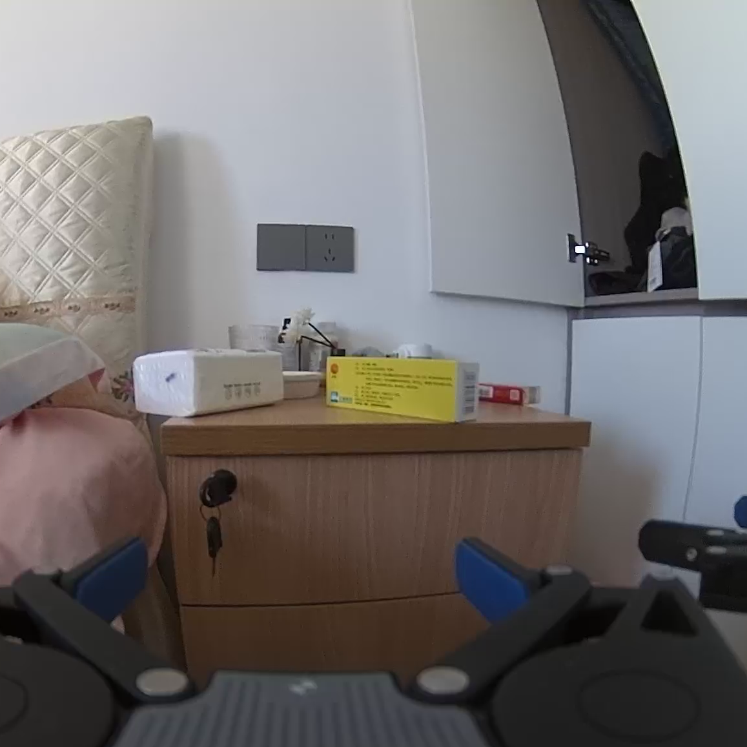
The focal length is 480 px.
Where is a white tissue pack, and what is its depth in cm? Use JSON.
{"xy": [179, 383], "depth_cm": 42.5}
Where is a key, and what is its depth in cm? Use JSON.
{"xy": [215, 543], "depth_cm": 37.7}
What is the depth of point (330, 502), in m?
0.413
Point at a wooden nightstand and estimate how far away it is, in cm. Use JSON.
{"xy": [348, 514], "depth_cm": 41.6}
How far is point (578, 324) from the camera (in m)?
0.867
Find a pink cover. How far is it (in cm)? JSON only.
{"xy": [43, 491], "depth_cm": 33.8}
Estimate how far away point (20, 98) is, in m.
0.674
